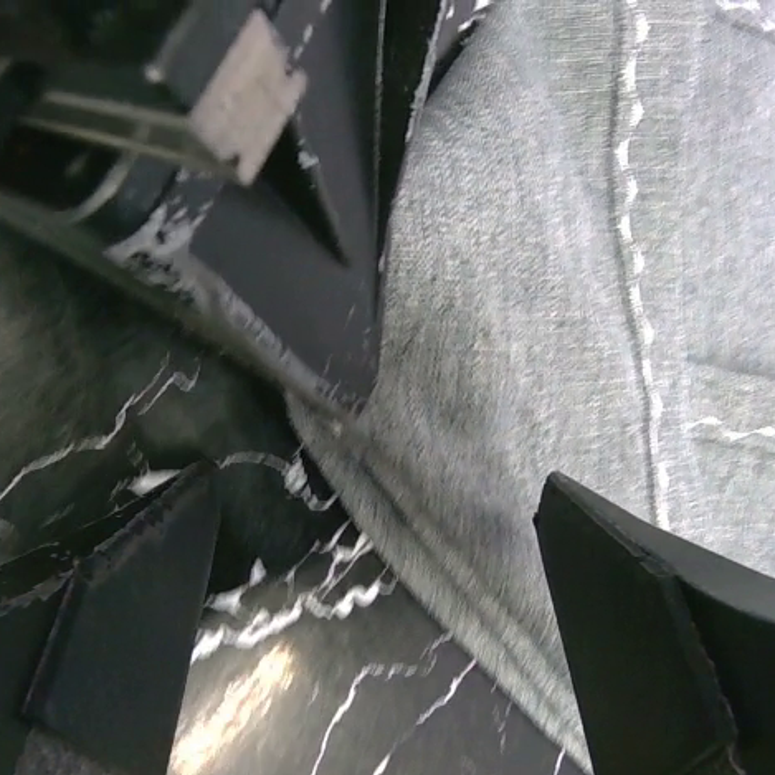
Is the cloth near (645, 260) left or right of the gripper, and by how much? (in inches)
3.7 in right
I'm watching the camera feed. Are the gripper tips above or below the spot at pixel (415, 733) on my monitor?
above
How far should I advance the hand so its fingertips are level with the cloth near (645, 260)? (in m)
0.101 m
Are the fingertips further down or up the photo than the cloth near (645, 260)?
down
